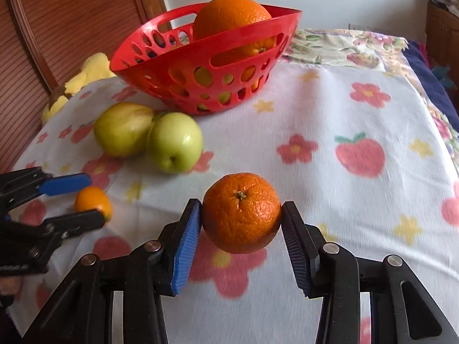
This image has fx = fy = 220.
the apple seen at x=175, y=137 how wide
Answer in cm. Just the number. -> 5
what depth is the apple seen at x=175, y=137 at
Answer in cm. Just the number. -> 17
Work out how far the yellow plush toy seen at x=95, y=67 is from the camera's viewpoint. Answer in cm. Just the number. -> 61
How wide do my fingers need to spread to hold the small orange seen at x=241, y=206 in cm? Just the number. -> 4
